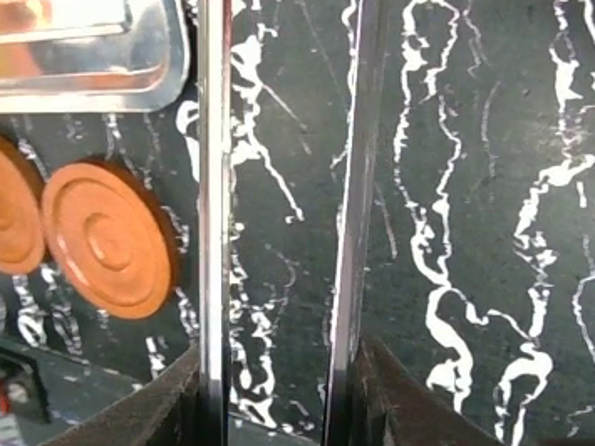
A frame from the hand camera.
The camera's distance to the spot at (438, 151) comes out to 30 cm.
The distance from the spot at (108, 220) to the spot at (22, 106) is 9 cm.
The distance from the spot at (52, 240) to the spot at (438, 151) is 28 cm.
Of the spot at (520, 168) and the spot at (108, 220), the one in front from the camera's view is the spot at (520, 168).
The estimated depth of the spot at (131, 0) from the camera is 36 cm.
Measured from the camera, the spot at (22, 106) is 42 cm away.
